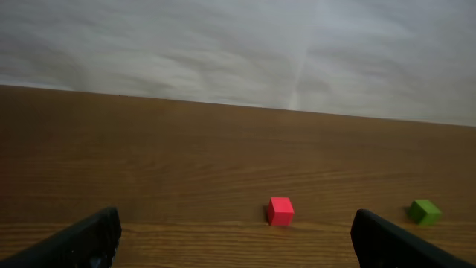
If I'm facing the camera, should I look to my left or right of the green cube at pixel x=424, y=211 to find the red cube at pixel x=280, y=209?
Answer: Right
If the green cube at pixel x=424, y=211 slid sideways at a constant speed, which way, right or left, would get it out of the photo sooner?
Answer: Right
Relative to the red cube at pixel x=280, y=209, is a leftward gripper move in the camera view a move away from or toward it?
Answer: Away from
